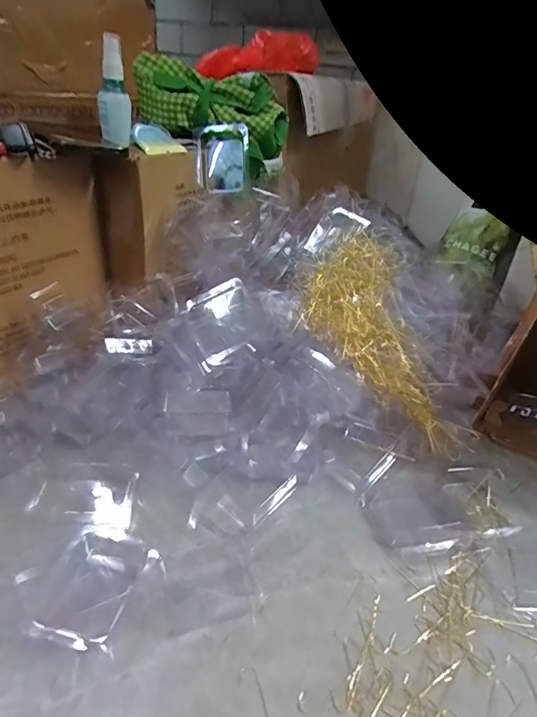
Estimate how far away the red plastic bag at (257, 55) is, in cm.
69.9
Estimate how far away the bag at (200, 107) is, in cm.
61.9
